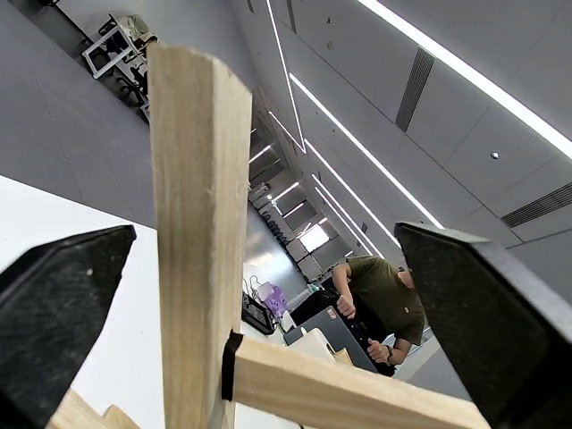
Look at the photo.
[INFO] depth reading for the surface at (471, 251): 6.0 cm.
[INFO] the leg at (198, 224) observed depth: 6.9 cm.
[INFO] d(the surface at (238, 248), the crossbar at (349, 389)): 6.8 cm.
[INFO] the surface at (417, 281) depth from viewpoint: 8.3 cm.
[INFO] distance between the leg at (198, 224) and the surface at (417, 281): 6.7 cm.
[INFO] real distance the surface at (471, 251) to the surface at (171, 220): 7.1 cm.
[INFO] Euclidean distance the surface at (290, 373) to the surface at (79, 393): 28.4 cm.
